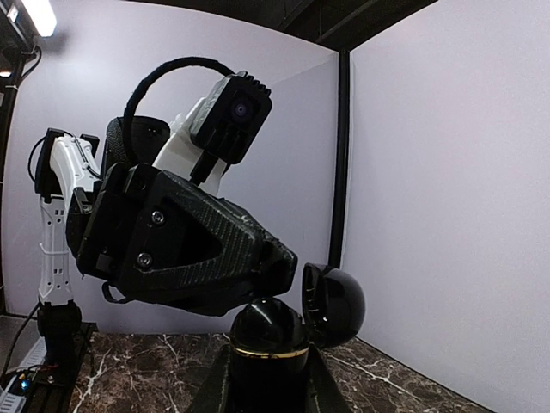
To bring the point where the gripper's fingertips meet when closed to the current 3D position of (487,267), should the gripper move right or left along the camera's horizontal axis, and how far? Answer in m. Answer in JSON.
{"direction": "right", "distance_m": 0.438}

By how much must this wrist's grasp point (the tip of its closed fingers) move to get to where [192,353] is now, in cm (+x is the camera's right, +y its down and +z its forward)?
(-17.5, 29.0, 52.5)

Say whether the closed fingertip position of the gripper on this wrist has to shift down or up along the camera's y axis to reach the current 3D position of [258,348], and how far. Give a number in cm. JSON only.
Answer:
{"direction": "up", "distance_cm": 1.7}

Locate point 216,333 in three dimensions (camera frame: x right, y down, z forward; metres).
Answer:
(-0.139, 0.344, 0.747)

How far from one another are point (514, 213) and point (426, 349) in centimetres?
36.5

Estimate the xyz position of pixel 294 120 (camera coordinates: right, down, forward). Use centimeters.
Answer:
(8.4, -26.8, 88.8)

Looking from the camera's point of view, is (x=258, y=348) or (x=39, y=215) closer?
(x=258, y=348)

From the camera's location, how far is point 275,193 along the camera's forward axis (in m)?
0.871

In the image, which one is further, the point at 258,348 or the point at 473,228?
the point at 473,228

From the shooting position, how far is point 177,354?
600 mm

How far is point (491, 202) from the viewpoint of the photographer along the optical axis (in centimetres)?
47.0

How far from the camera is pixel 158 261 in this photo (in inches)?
5.30

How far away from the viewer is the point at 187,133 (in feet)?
0.588

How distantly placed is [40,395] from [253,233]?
54.2cm

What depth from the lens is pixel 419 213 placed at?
2.134 feet

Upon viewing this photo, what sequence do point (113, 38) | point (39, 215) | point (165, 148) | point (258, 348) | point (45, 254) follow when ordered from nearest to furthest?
point (258, 348) < point (165, 148) < point (45, 254) < point (39, 215) < point (113, 38)

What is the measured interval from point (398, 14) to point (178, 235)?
3626 mm

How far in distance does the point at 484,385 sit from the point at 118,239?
26.55 inches

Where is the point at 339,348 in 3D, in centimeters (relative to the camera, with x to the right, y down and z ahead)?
(19.0, 36.9, 69.3)

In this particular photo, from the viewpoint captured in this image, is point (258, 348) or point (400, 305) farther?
point (400, 305)

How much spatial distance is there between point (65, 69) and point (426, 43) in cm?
96.4

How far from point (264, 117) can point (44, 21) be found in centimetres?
73.6

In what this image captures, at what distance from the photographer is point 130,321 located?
0.698 m

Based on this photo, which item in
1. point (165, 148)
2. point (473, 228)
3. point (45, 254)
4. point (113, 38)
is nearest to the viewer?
point (165, 148)

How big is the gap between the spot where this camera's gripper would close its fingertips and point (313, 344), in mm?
22

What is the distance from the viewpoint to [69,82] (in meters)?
0.614

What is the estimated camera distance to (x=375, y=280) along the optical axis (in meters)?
0.776
